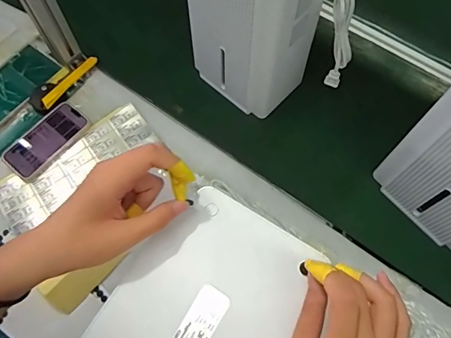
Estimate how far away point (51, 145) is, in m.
0.753
